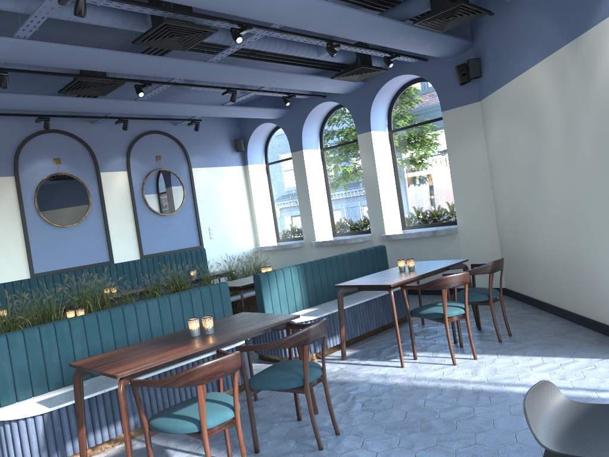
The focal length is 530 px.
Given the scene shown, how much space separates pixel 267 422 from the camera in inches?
154

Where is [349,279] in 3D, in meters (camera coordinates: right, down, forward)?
(0.55, 0.62, 6.42)

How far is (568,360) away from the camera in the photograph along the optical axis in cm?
431

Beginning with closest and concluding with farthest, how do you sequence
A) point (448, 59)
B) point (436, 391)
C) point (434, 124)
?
point (436, 391), point (448, 59), point (434, 124)

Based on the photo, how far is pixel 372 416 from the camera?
3.76 m

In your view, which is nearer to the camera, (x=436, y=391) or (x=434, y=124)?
(x=436, y=391)

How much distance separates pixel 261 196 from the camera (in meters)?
11.0

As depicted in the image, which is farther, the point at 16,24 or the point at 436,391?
the point at 16,24

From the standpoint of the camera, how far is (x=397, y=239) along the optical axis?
843cm

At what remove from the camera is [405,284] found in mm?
5167

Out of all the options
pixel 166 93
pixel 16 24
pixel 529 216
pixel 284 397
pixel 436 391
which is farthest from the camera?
pixel 166 93

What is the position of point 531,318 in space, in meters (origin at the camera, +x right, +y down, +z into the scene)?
(2.50, 0.99, 5.81)

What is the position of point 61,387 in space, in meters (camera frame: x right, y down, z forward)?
(-1.85, 1.20, 4.01)

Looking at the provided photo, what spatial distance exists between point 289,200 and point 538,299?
5690 millimetres

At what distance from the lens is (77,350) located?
4109 mm

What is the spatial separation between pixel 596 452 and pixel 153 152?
29.5 ft

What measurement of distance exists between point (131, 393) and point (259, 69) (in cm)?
450

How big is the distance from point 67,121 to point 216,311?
5.15 meters

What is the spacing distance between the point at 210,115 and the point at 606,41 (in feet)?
20.2

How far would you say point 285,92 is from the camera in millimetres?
8438

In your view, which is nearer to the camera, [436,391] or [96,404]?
[96,404]

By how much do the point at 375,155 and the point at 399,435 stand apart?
5.80m

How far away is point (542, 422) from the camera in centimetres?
158
